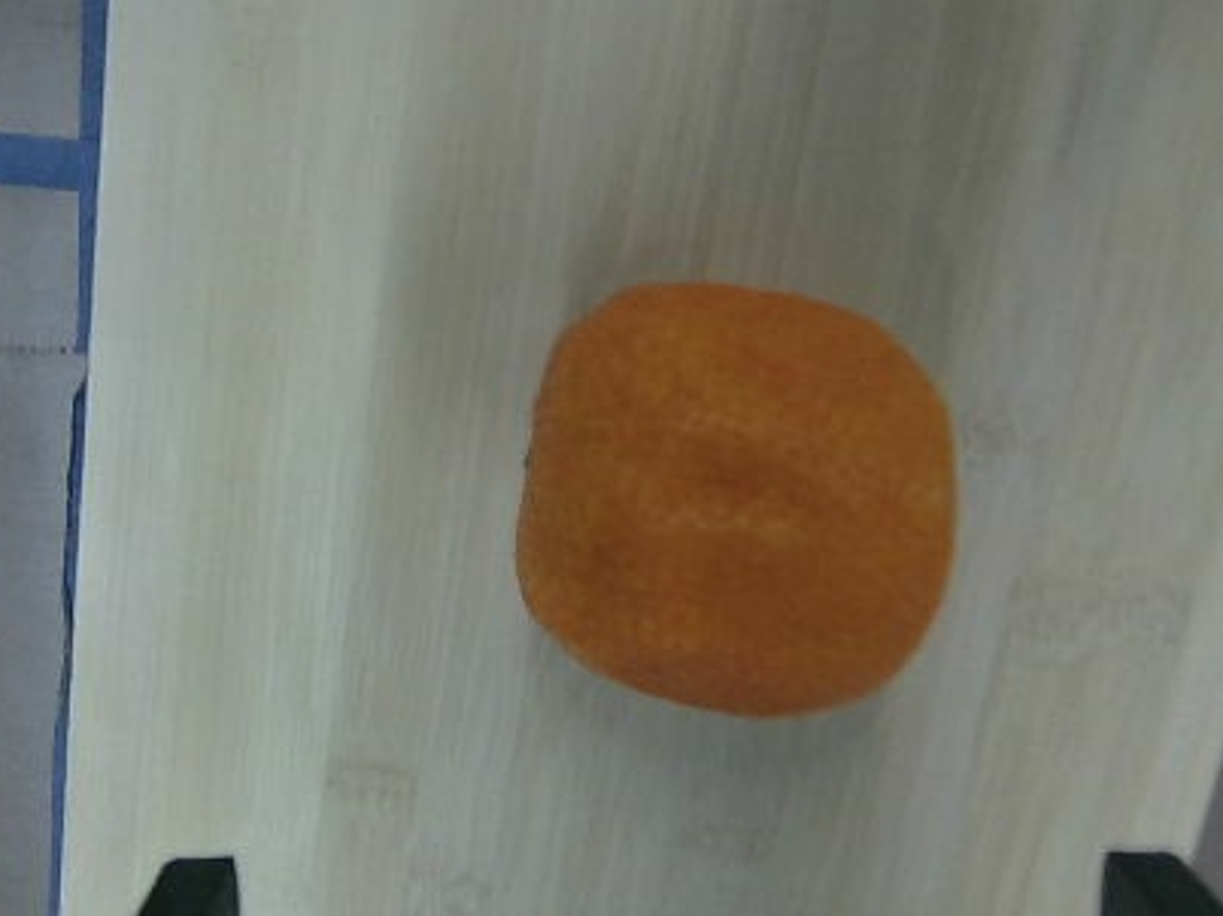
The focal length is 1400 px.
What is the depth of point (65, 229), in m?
0.23
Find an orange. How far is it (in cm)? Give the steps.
Pixel: (738, 505)
Edges: (529, 471), (955, 530)
Apparent size = sqrt((955 - 529)^2 + (530 - 471)^2) = 430 px
Real size: about 5.9 cm
Distance from the camera = focal length * real size / apparent size = 1400 * 5.9 / 430 = 19.2 cm
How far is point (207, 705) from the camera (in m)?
0.25
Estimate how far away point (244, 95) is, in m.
0.21
